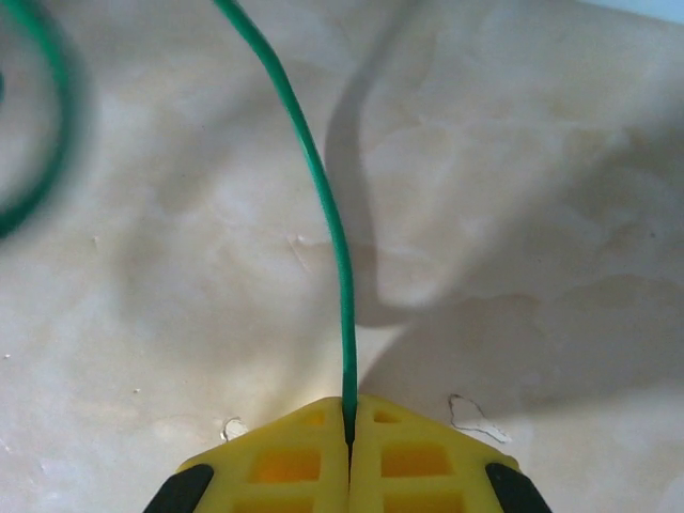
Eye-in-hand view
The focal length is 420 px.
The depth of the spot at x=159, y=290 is 0.092 m.
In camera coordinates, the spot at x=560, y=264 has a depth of 0.095 m.
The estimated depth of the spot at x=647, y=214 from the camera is 0.095 m.
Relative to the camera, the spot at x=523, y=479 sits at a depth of 0.060 m.
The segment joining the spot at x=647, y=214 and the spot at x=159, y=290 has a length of 0.111 m.
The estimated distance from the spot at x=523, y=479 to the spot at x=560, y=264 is 0.052 m.
